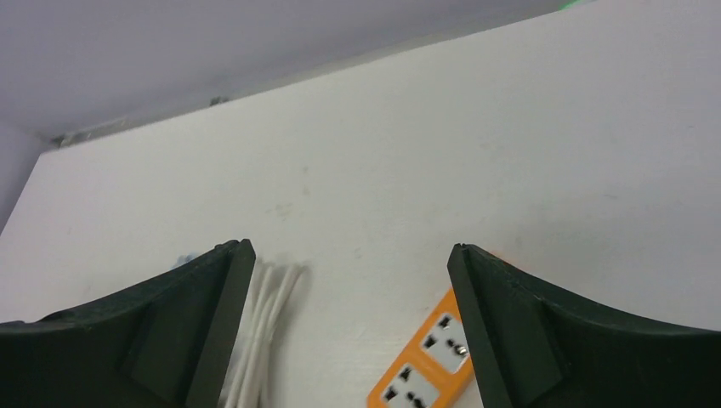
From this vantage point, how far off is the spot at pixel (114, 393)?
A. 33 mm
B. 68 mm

B

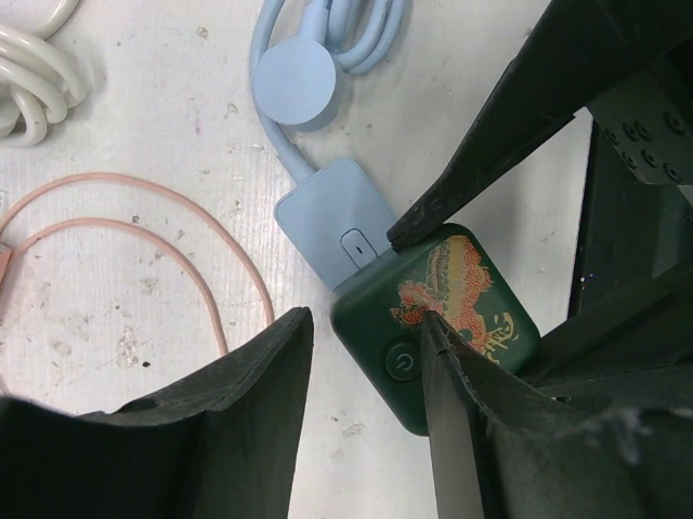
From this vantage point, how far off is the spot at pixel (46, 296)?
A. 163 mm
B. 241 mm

B

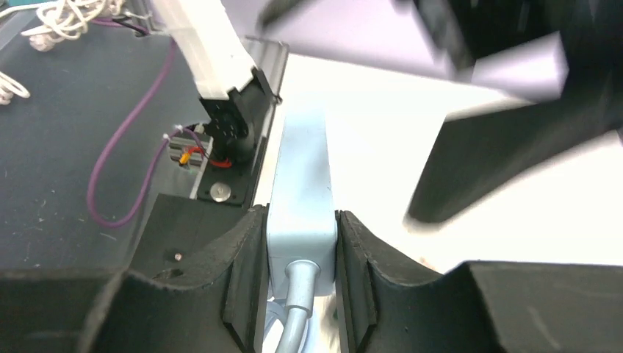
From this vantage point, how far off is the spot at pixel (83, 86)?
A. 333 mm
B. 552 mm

B

